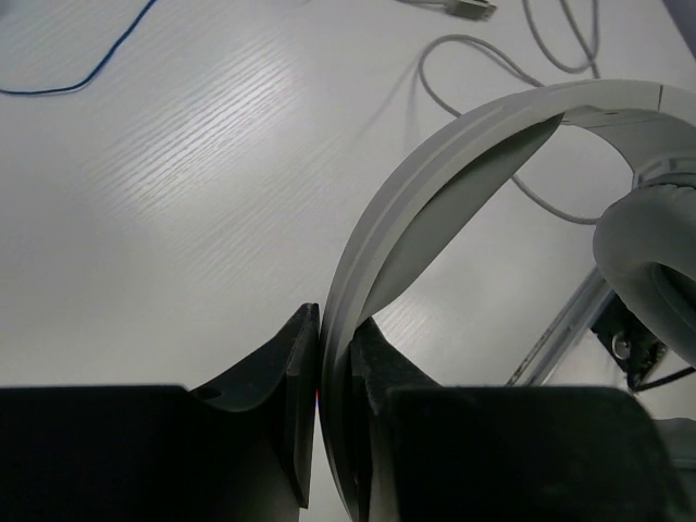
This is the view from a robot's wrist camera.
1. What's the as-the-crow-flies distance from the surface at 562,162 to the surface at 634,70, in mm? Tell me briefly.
Roughly 170 mm in a straight line.
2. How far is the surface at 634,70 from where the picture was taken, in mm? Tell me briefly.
The depth is 494 mm.
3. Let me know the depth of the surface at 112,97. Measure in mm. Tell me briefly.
297 mm.
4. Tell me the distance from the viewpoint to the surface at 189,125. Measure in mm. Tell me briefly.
I'd say 315 mm.
